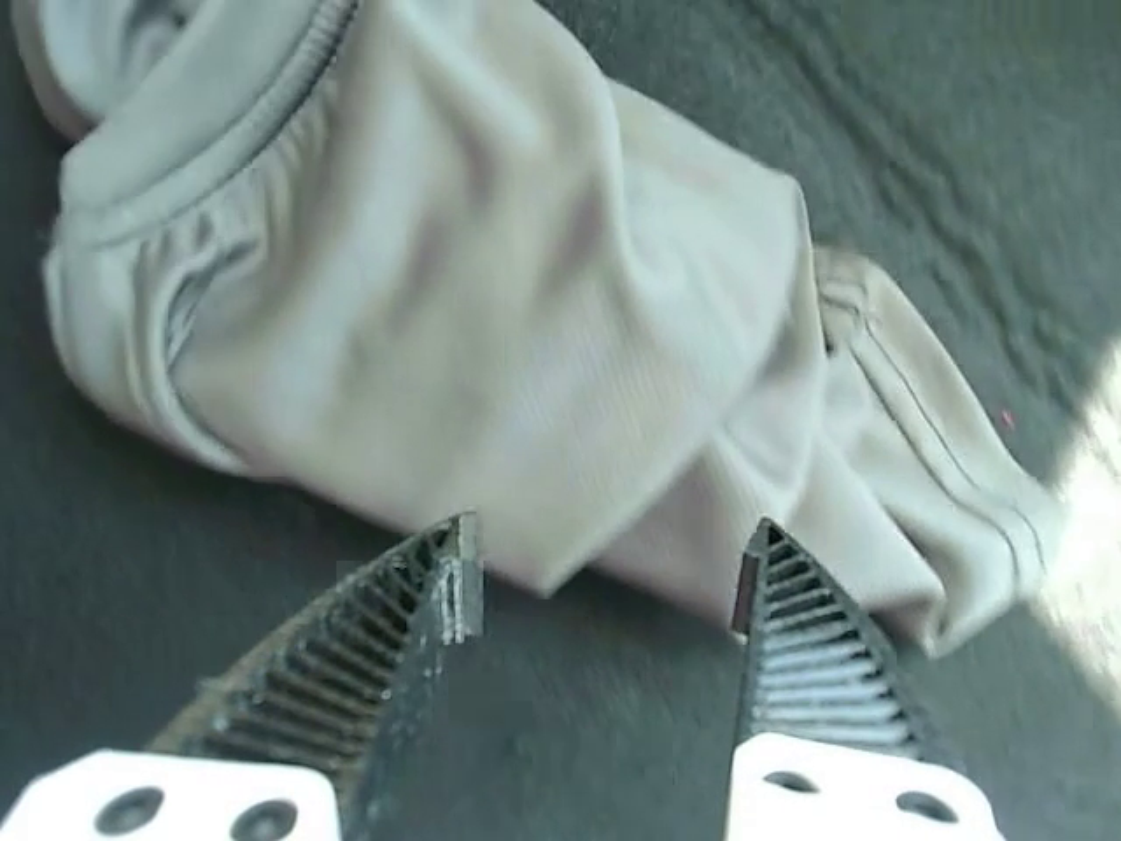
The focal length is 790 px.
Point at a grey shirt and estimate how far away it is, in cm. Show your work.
Pixel: (491, 300)
Opposite edges: (44, 109), (1047, 492)
Size in the image = sqrt((1047 - 44)^2 + (492 - 109)^2) = 1074 px
Physical size: about 23.4 cm
Depth = focal length * physical size / size in the image = 790 * 23.4 / 1074 = 17.2 cm
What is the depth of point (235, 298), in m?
0.166
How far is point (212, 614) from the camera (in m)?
0.182
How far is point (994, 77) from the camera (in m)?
0.190
